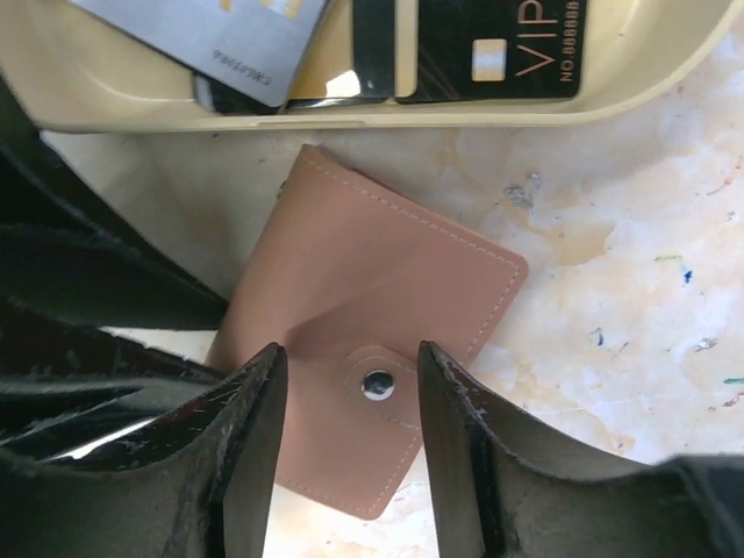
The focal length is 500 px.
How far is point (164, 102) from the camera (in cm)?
15.9
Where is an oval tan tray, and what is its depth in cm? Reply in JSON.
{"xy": [615, 99], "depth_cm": 12.2}
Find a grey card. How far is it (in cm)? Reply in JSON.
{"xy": [221, 29], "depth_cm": 13.9}
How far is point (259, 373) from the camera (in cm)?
11.3
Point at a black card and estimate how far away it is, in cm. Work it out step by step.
Pixel: (500, 48)
Edge pixels: (419, 51), (580, 51)
Size in the image = 580 - 419 = 161 px
True size ~ 4.5 cm
Depth = focal length * true size / size in the image = 500 * 4.5 / 161 = 14.0 cm
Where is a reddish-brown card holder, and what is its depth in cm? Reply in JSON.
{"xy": [384, 279], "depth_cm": 14.8}
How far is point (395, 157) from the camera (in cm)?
15.9
